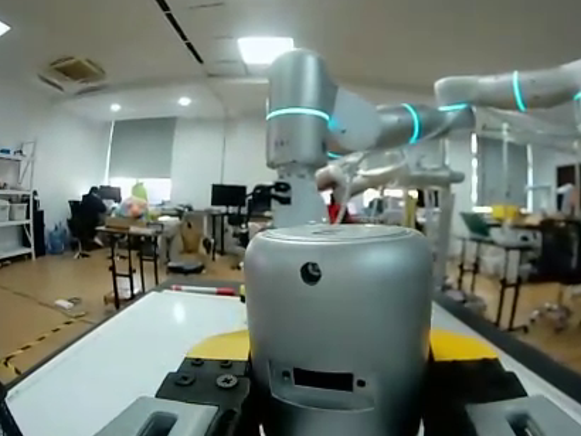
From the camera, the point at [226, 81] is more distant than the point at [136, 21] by 1.50 m.
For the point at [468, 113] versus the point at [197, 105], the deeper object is the point at [197, 105].
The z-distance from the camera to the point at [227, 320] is 0.48 m.
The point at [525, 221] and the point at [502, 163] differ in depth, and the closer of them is the point at [525, 221].
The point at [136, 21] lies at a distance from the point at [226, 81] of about 1.66 m.
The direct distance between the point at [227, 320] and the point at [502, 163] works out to 5.12 m.
